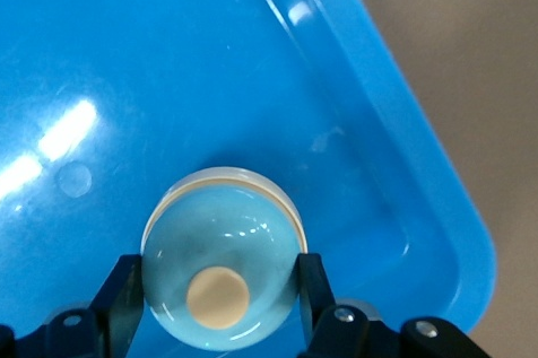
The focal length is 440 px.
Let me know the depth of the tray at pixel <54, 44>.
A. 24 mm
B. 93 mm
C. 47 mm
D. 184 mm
D
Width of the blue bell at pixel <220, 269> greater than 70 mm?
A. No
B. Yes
A
